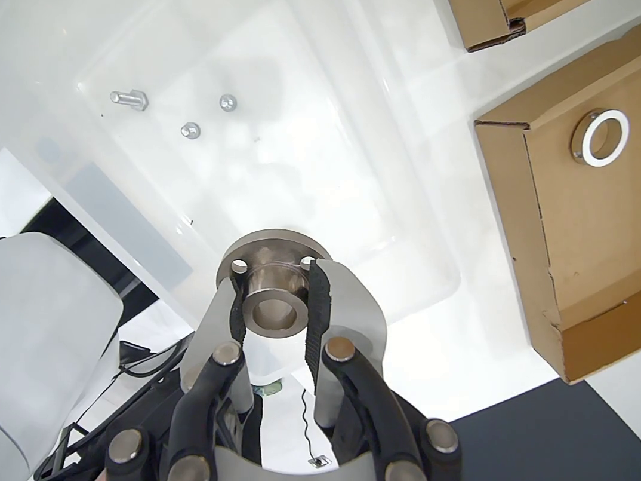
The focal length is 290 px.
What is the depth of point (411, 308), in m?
0.34
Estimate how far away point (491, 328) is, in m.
0.36
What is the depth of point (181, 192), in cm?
26.5
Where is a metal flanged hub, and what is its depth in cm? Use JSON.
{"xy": [271, 259], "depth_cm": 12.6}
